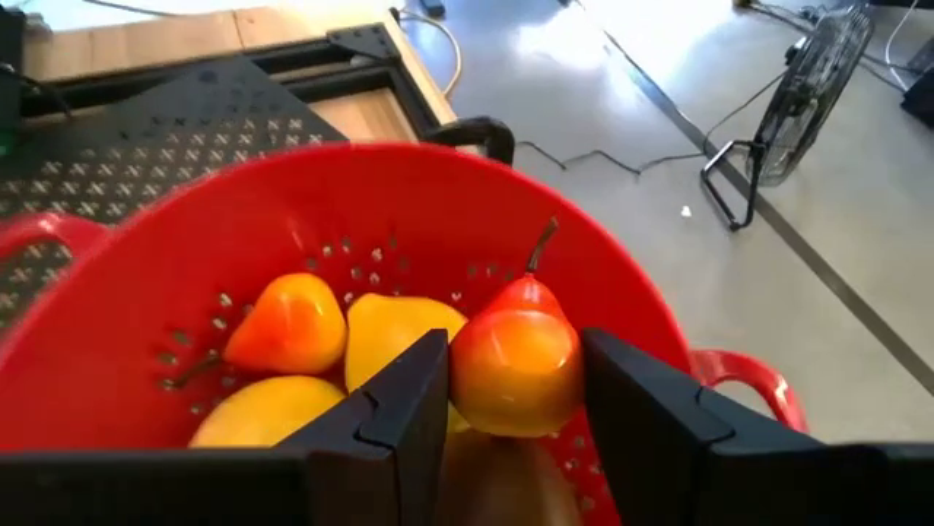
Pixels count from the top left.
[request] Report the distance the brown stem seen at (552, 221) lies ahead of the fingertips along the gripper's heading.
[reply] 3.1 centimeters
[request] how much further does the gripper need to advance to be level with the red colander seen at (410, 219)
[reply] 5.0 centimeters
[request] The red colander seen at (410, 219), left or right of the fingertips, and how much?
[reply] 3.2 centimeters left
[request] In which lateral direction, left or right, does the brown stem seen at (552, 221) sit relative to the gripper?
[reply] Right
